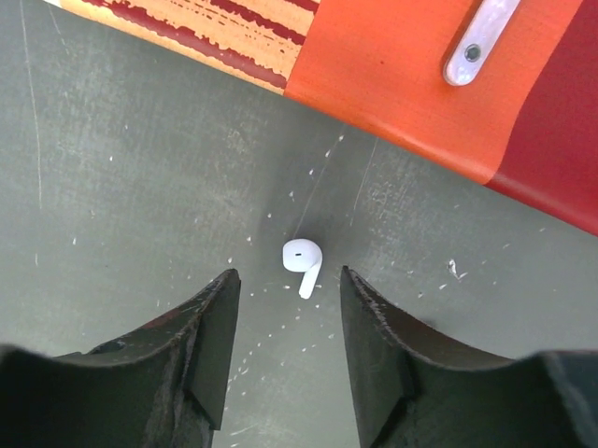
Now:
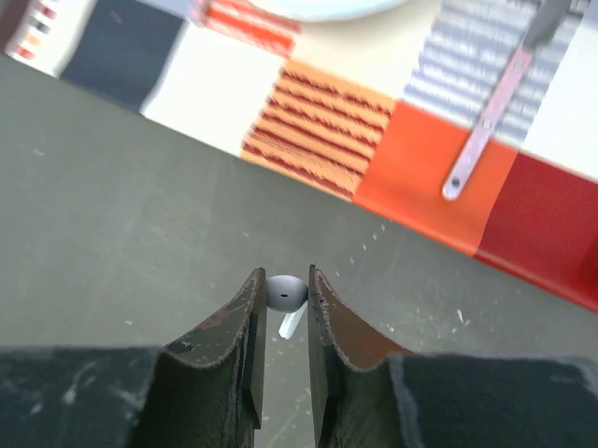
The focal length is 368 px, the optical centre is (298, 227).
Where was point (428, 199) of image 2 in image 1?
[419, 83]
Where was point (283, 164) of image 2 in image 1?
[146, 19]
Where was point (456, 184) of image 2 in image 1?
[473, 53]
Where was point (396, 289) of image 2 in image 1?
[361, 234]
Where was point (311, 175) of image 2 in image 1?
[204, 42]
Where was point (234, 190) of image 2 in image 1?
[72, 77]
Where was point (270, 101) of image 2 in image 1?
out of view
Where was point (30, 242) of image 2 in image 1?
out of view
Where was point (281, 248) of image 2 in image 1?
[173, 179]
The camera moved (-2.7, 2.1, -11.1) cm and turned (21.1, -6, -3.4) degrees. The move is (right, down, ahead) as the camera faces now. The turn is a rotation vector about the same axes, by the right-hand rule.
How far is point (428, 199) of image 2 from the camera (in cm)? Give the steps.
Match in image 1: (419, 83)
Lens distortion: small
With the camera's turn undone = (419, 83) rotated by (-21.1, 6, 3.4) degrees = (458, 231)
Disparity in y = 231 - 199 = 32 px
Pixels from centre = 231 - 227 = 4 px
Depth = (focal length · move down - pixels from centre · move ahead) / disparity = (368 · 2.1 - 4 · (-11.1)) / 32 = (772.8 - (-44.4)) / 32 = 817.2 / 32 = 25.5 cm
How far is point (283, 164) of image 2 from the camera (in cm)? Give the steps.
Match in image 1: (146, 19)
Lens distortion: small
With the camera's turn undone = (146, 19) rotated by (-21.1, 6, 3.4) degrees = (212, 171)
Disparity in x = 212 - 283 = -71 px
Pixels from centre = 212 - 298 = -86 px
Depth = (focal length · move right - pixels from centre · move ahead) / disparity = (368 · (-2.7) - (-86) · (-11.1)) / (-71) = (-993.6 - 954.6) / (-71) = -1948.2 / (-71) = 27.4 cm
